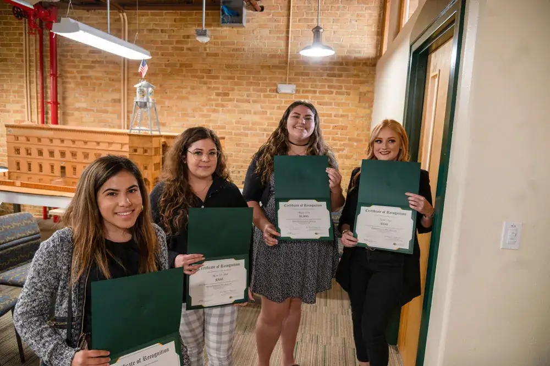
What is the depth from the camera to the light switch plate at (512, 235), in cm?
141.0
